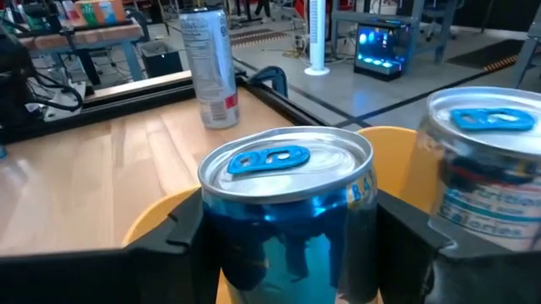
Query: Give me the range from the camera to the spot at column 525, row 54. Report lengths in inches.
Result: 89in
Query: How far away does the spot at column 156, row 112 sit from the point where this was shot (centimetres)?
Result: 48cm
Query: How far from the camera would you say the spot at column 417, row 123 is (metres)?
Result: 2.05m
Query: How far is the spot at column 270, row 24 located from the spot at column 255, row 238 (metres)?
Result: 5.88m
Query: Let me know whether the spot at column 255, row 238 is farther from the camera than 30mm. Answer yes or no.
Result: Yes
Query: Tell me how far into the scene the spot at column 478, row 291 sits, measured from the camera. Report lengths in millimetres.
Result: 51mm
